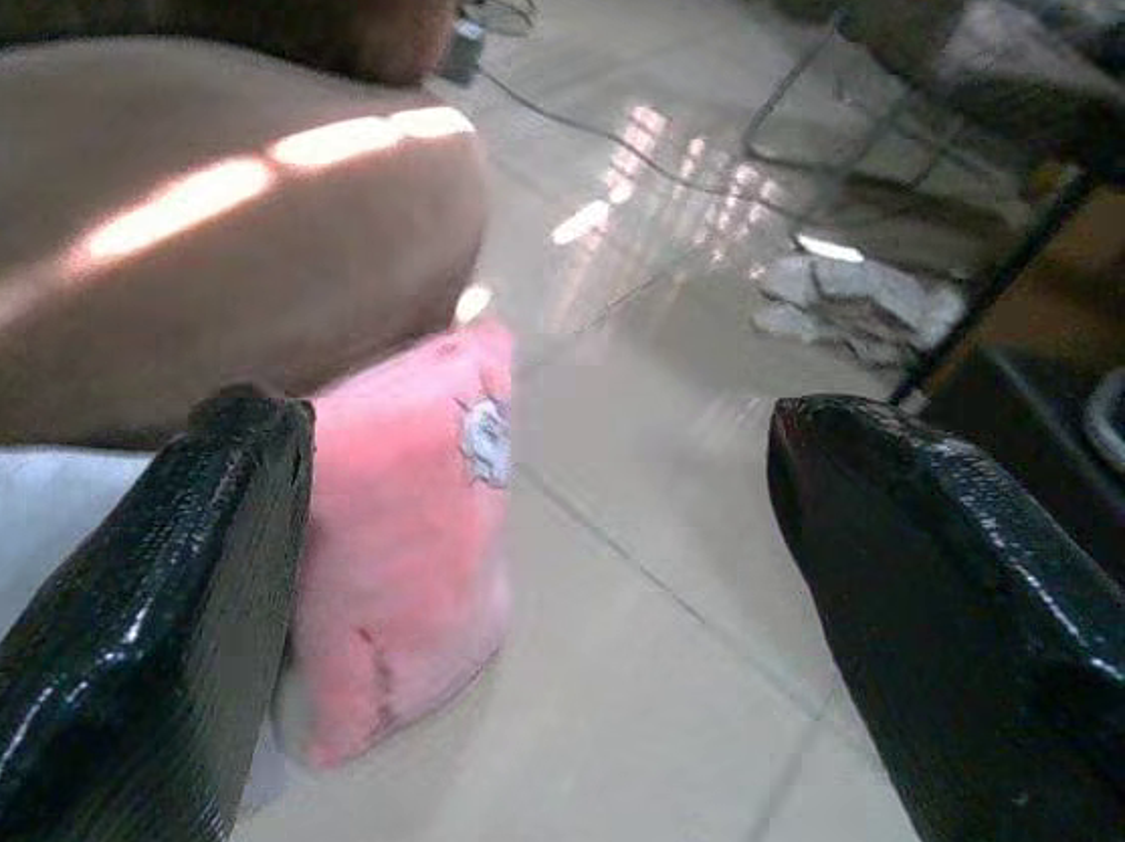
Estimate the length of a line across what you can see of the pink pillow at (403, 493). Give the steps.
Real size ≈ 35.8 cm
Opposite edges: (400, 724), (405, 351)
Size in pixels = √((405 - 400)² + (724 - 351)²) = 373 px
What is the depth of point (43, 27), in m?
0.86
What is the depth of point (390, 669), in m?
0.74
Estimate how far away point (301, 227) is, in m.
0.71
